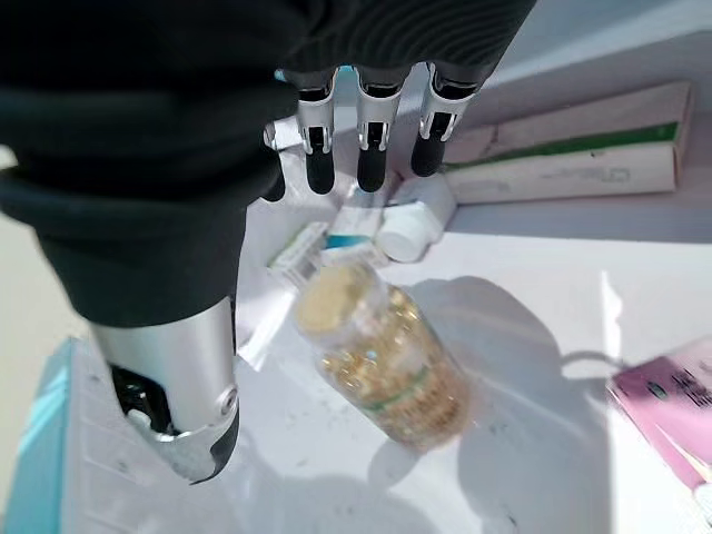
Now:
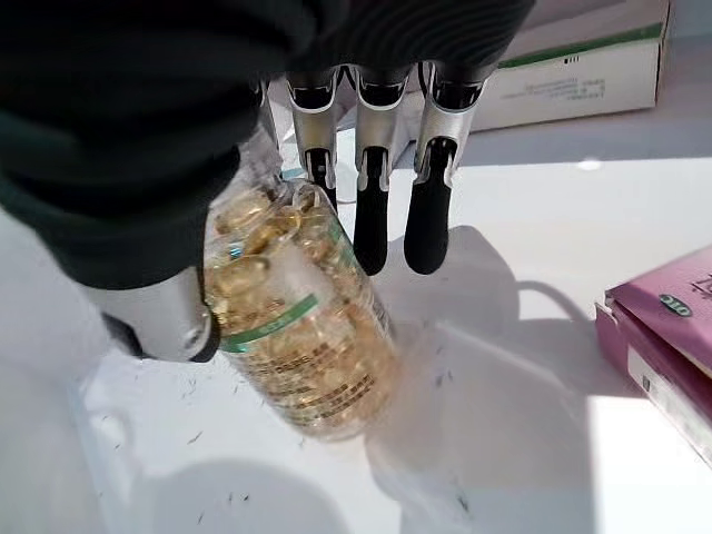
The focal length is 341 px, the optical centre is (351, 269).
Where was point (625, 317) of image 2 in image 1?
[625, 399]
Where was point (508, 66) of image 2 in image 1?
[545, 153]
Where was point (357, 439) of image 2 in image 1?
[433, 470]
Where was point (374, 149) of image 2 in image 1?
moved
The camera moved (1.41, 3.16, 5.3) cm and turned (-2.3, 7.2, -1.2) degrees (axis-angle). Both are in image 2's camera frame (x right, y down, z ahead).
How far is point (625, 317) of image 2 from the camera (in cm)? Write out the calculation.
Same point in image 1: (625, 399)
Lens distortion: small
With the camera's turn undone = (625, 399) rotated by (2.3, -7.2, 1.2) degrees = (555, 378)
Parallax in x = 555 - 625 = -70 px
Pixels from centre = 555 - 351 = 204 px
Depth = (focal length · move right - pixels from centre · move ahead) / parallax = (341 · 1.41 - 204 · 5.3) / (-70) = (480.81 - 1081.2) / (-70) = -600.39 / (-70) = 8.6 cm
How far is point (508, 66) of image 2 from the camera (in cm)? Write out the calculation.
Same point in image 1: (545, 153)
Lens distortion: small
With the camera's turn undone = (545, 153) rotated by (2.3, -7.2, 1.2) degrees = (496, 149)
Parallax in y = 149 - 66 = 83 px
Pixels from centre = 149 - 269 = -120 px
Depth = (focal length · move down - pixels from centre · move ahead) / parallax = (341 · 3.16 - (-120) · 5.3) / 83 = (1077.56 - (-636)) / 83 = 1713.56 / 83 = 20.6 cm
